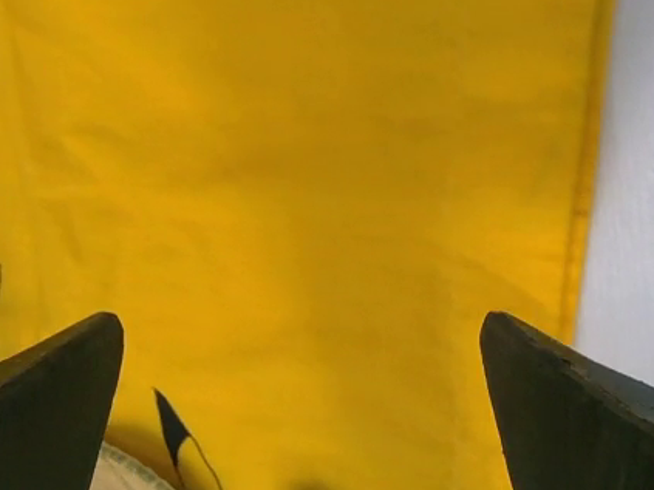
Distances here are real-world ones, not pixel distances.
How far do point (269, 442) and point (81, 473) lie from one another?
220 mm

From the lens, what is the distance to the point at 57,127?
0.295 metres

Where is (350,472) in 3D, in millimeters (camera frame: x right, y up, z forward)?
(12, -118, 316)

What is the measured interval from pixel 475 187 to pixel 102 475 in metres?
0.322

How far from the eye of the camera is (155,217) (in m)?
0.294

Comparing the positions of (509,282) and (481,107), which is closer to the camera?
(481,107)

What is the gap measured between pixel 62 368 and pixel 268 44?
0.526ft

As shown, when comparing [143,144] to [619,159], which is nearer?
[619,159]

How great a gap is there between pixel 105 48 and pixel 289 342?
0.521 ft

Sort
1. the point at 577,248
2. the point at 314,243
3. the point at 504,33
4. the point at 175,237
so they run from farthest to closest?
the point at 175,237 → the point at 314,243 → the point at 577,248 → the point at 504,33

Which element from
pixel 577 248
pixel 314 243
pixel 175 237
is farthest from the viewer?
pixel 175 237

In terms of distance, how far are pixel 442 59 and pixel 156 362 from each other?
230 mm

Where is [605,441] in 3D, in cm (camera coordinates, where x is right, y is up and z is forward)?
(4.0, -2.8, 8.8)

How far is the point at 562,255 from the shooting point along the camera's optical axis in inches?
8.75

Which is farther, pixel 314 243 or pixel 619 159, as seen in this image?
pixel 314 243

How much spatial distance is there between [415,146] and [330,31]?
52mm

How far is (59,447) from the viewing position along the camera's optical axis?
0.360 feet

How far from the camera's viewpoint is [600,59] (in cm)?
19.0

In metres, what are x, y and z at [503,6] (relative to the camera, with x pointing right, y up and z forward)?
(0.057, 0.077, 0.195)

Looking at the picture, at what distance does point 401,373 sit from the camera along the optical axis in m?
0.274

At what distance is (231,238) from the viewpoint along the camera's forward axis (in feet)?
0.921

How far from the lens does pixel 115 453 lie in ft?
1.201

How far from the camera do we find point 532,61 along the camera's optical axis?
0.198m
